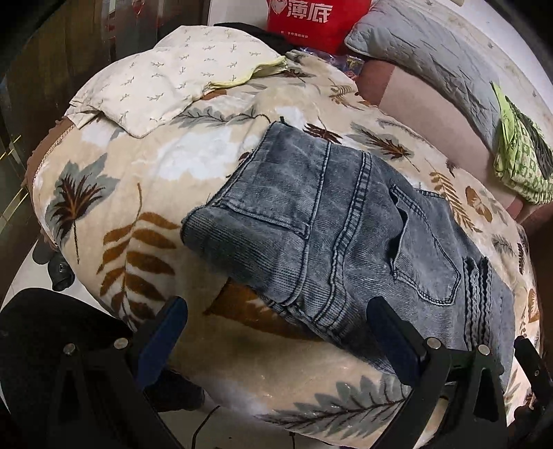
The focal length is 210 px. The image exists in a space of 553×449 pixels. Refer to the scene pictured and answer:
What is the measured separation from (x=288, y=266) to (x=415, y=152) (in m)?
0.425

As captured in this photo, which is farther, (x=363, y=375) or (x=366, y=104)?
(x=366, y=104)

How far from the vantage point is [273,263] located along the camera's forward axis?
0.346 ft

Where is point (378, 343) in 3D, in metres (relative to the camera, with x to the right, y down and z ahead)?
(0.051, 0.052, 0.086)

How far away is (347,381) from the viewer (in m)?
0.125

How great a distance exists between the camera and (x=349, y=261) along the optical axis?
0.140 metres

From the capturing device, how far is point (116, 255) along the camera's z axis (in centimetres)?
13.7

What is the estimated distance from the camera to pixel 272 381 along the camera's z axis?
0.122 metres

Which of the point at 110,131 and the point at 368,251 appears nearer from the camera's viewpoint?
the point at 368,251

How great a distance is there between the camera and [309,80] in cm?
43.1

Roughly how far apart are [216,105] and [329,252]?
27.8 cm

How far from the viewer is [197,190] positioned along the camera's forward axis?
0.577ft

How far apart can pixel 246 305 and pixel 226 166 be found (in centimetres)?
13.3

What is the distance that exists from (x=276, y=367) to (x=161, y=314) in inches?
3.46

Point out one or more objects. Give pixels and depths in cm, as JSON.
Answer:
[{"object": "cream patterned cushion", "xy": [180, 76], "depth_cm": 26.1}]

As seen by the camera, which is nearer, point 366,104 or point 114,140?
point 114,140

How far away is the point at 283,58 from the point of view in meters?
0.363

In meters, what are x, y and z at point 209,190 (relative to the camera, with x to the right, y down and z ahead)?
(-0.058, -0.042, 0.179)
